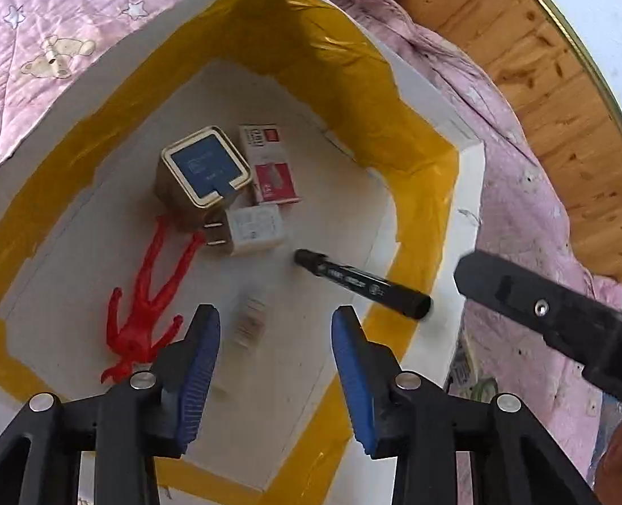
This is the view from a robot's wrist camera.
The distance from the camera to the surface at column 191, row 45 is 19.8 centimetres.
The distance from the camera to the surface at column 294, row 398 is 24.6 centimetres.
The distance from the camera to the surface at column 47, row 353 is 16.3 centimetres.
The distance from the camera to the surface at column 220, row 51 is 26.4 centimetres.
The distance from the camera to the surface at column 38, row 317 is 16.4 centimetres.
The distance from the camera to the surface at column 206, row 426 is 21.1 centimetres.
